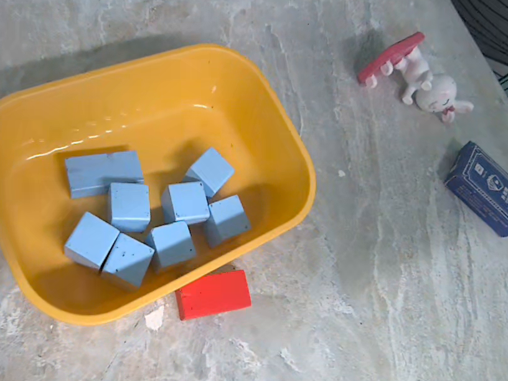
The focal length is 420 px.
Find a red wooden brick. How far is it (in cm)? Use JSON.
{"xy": [220, 292], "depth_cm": 34.9}
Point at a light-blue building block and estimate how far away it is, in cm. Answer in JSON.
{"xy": [91, 241], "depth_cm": 31.3}
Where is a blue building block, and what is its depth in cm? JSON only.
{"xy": [211, 170], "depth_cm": 36.2}
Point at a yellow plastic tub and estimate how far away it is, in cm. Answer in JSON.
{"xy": [186, 101], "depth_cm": 40.2}
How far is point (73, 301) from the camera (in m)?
0.320
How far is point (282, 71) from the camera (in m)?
0.461
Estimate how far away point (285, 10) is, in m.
0.491
